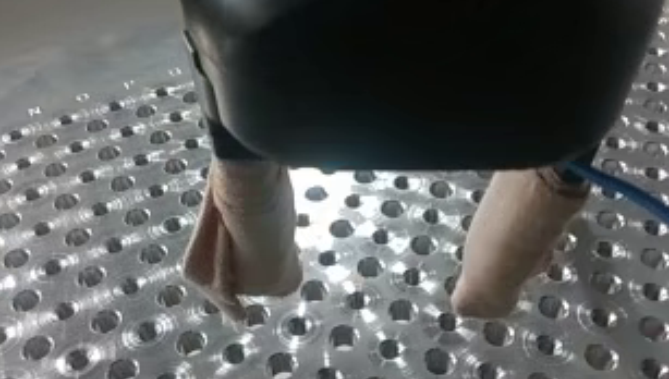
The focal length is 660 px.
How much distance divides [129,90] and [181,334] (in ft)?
0.443

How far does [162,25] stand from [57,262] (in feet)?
0.503

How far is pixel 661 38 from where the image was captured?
304 millimetres

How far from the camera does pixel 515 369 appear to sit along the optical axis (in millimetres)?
180

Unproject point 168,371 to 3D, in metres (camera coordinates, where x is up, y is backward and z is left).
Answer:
(-0.051, -0.185, 0.047)

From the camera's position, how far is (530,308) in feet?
0.638

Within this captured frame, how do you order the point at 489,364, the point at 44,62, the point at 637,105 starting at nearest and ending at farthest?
the point at 489,364 → the point at 637,105 → the point at 44,62

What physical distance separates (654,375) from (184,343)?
0.133 meters

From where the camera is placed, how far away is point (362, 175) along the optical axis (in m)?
0.244

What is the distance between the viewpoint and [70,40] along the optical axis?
0.325 metres

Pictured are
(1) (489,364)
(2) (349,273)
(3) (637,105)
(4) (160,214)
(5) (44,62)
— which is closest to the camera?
(1) (489,364)

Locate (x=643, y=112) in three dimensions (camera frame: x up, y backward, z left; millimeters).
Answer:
(30, -262, -122)

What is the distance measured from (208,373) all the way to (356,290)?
5.1 centimetres

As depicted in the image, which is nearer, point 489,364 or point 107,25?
point 489,364

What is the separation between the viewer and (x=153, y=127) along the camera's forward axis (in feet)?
0.887

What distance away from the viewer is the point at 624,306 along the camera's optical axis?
7.63 inches

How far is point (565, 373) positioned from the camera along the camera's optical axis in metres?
0.178

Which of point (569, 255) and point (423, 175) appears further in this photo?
point (423, 175)

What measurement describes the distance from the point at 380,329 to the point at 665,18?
223mm

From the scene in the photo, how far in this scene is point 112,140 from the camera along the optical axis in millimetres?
265

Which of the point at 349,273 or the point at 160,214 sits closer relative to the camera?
the point at 349,273

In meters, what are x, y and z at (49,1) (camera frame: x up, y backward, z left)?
(0.098, -0.359, 0.149)

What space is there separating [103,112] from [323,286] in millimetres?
133
